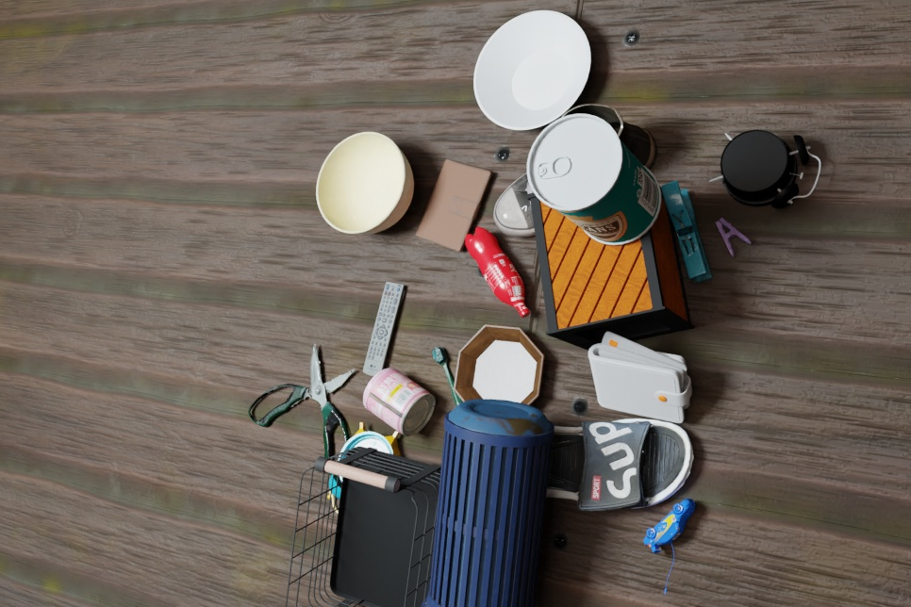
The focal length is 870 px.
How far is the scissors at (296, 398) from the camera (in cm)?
126.5
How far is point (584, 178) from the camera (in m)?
1.061
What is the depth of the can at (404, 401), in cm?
116.9
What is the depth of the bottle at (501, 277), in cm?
115.8
